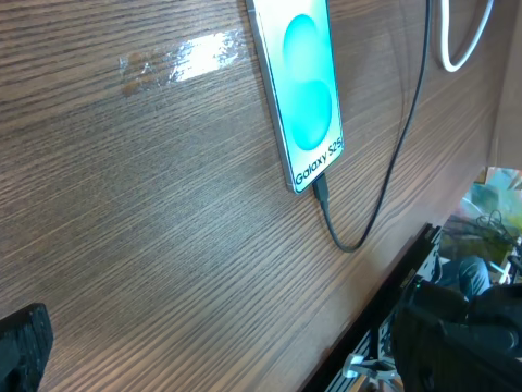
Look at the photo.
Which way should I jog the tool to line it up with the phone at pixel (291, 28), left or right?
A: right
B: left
A
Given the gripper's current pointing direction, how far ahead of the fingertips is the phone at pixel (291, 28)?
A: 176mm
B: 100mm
A
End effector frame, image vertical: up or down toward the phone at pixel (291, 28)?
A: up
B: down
A
